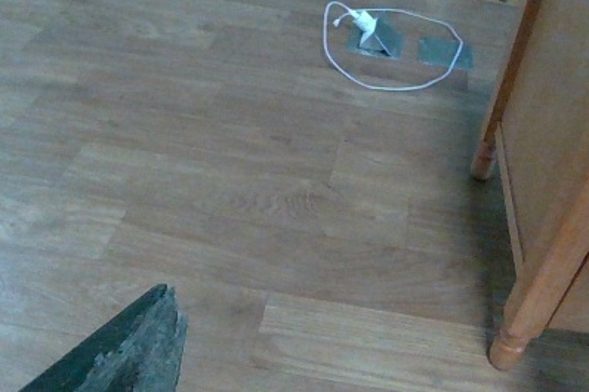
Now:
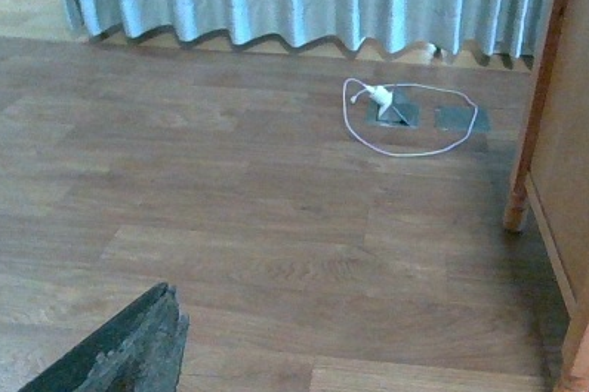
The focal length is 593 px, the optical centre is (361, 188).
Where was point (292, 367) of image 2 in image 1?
[245, 301]
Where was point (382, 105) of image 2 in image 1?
[365, 32]
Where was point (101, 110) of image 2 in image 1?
[71, 13]
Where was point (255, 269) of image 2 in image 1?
[218, 198]
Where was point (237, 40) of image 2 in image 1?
out of view
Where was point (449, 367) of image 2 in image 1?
[398, 312]
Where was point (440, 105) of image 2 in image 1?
[425, 37]
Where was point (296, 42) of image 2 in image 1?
out of view
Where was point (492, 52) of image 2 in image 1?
out of view
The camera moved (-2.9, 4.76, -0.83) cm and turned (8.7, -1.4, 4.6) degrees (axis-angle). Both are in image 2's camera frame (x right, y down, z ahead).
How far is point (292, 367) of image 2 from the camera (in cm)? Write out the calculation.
Same point in image 1: (245, 301)
Lens distortion: small
Without the rotation = (245, 301) rotated by (-8.7, 1.4, -4.6) degrees = (269, 406)
Shift in y = 406 - 367 = 39 px
Pixels from centre = 406 - 188 = 218 px
Depth = (focal length * move down - pixels from centre * move ahead) / shift = (593 * 4.76 - 218 * (-0.83)) / 39 = (2822.68 - (-180.94)) / 39 = 3003.62 / 39 = 77.0 cm
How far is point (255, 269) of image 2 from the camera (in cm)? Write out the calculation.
Same point in image 1: (218, 198)
Lens distortion: small
Without the rotation = (218, 198) rotated by (-8.7, 1.4, -4.6) degrees = (236, 300)
Shift in y = 300 - 269 = 31 px
Pixels from centre = 300 - 188 = 112 px
Depth = (focal length * move down - pixels from centre * move ahead) / shift = (593 * 4.76 - 112 * (-0.83)) / 31 = (2822.68 - (-92.96)) / 31 = 2915.64 / 31 = 94.1 cm
